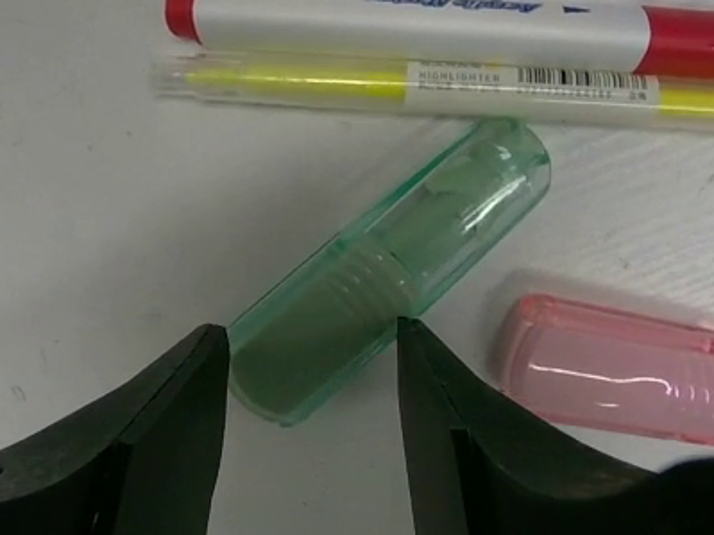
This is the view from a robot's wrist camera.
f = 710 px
Planning a pinch grasp on the green tube: how wide is it, in m?
About 0.024 meters
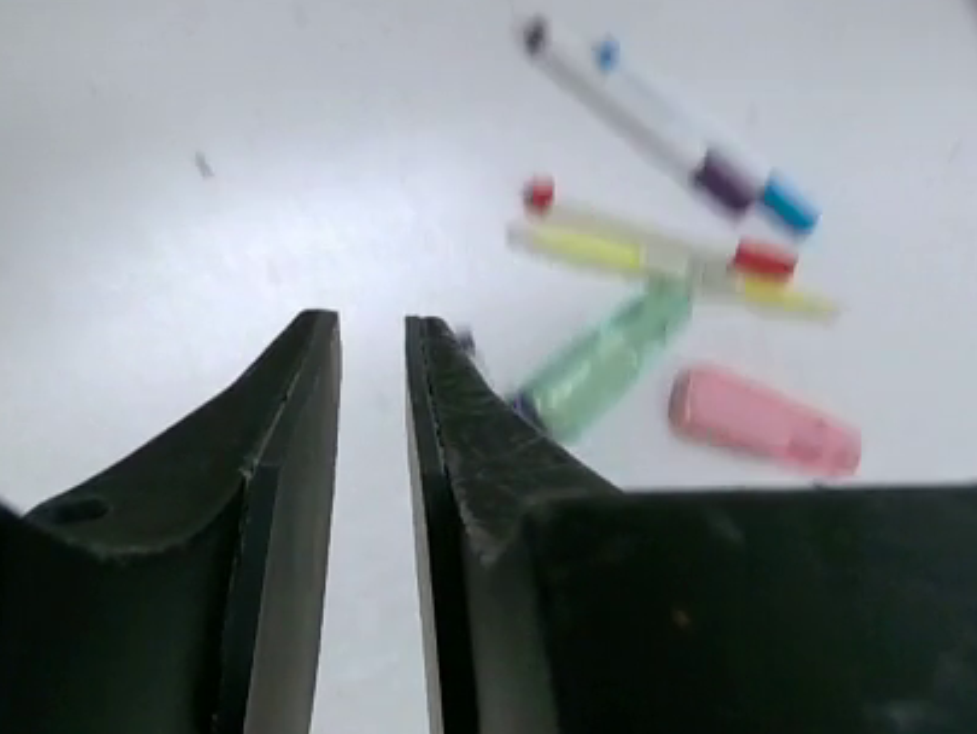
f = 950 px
Planning a pinch grasp on the pink case: how wide is it, in m?
About 0.026 meters
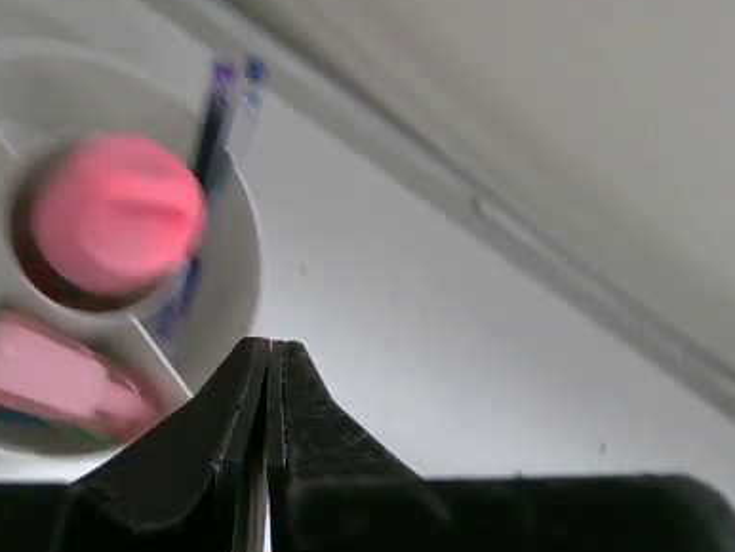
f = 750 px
Planning a pinch grasp on the round pink cap: how wide is it, in m?
About 0.044 meters
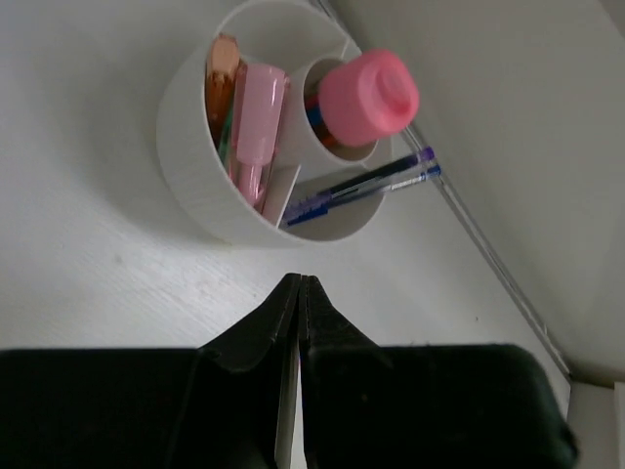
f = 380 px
Planning a pinch grasp on the stubby pink marker seen at (x=369, y=95): how wide is it, in m?
About 0.048 meters
